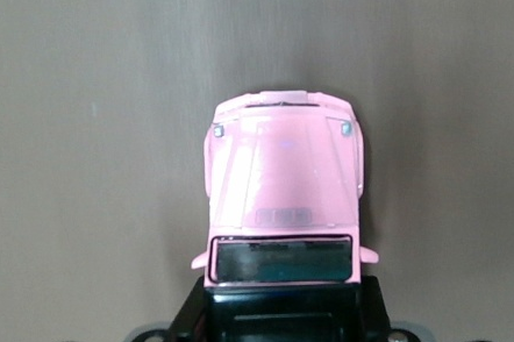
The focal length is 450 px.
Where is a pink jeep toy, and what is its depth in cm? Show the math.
Position in the image: (284, 149)
Opposite edges: (280, 91), (285, 283)
Apparent span = √((285 − 280)² + (283 − 91)²) = 192 px
True span ≈ 5.8 cm
Distance from the camera = focal length × true span ÷ apparent span = 450 × 5.8 ÷ 192 = 13.6 cm
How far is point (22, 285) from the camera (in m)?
0.167
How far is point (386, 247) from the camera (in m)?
0.164
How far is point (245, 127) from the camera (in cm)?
13.8
